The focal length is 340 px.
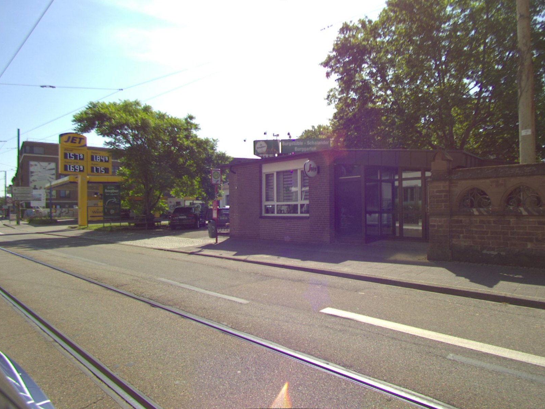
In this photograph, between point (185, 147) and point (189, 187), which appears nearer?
point (185, 147)

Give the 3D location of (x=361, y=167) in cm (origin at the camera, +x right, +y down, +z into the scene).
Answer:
(310, -125, 1172)

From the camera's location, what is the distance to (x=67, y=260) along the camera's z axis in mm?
10777

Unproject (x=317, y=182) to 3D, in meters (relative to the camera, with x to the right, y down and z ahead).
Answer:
(1.69, -0.78, 12.66)

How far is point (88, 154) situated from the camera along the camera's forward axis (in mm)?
30877

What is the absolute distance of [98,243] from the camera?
1742 centimetres

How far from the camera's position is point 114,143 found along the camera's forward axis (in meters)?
21.1

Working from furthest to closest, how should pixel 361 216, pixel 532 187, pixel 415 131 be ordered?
pixel 415 131 → pixel 361 216 → pixel 532 187

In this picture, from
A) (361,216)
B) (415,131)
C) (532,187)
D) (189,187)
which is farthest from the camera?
(189,187)

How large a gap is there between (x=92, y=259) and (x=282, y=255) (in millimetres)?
6083

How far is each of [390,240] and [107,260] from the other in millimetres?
9404

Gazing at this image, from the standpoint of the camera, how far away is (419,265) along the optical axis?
26.9 ft

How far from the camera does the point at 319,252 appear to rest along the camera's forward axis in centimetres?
1092

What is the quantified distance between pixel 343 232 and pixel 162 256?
6351 mm

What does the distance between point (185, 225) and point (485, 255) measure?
18.6 m

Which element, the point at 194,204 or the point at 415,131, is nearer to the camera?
the point at 415,131

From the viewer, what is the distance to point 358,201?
11.8 metres

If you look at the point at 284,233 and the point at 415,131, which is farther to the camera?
the point at 415,131

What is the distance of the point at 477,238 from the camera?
26.1ft

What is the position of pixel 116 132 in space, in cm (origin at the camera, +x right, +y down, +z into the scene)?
(-936, -421, 2080)

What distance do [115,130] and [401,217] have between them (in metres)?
16.8

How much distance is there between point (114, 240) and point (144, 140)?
6.10 metres

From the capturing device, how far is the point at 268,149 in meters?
14.6
